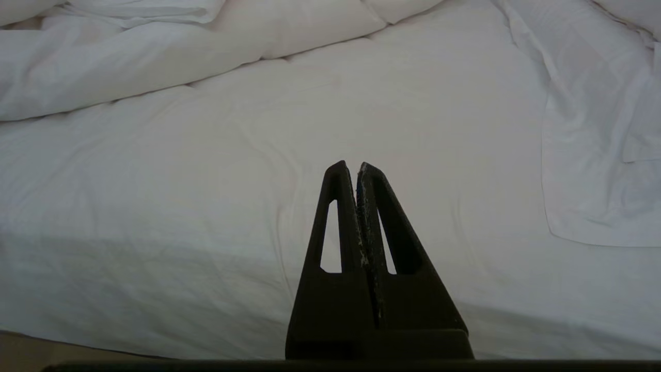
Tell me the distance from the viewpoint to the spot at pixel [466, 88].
Around 54.6 cm.
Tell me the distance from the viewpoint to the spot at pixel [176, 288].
Around 37.4 cm.
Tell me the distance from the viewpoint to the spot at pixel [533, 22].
Around 64.3 cm.
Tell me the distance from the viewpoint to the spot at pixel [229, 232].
Around 35.7 cm.
